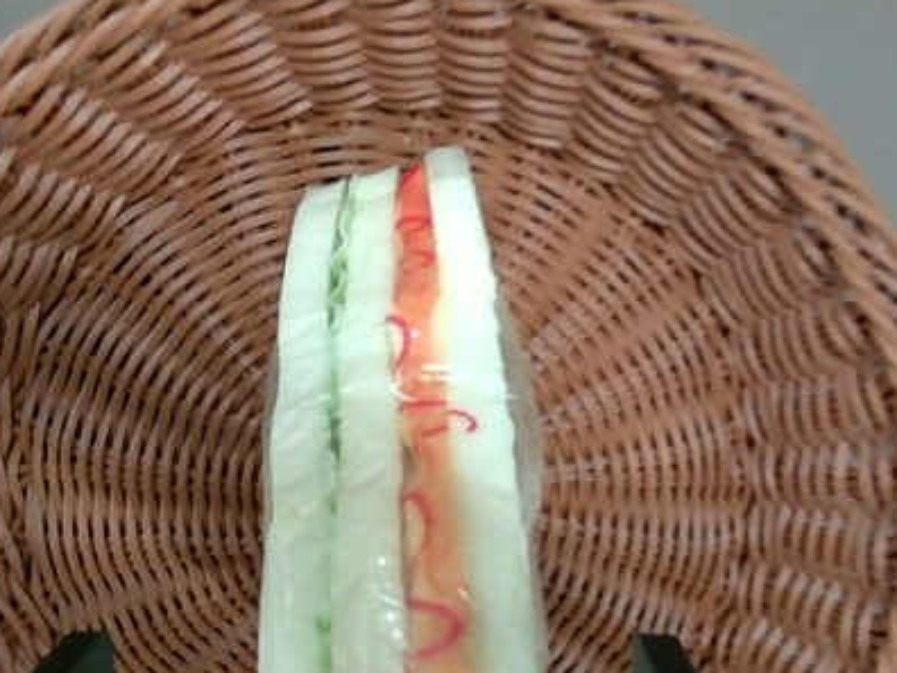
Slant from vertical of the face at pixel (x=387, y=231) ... 41°
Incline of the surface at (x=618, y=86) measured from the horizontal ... 62°
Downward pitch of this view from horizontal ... 86°
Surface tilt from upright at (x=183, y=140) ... 30°
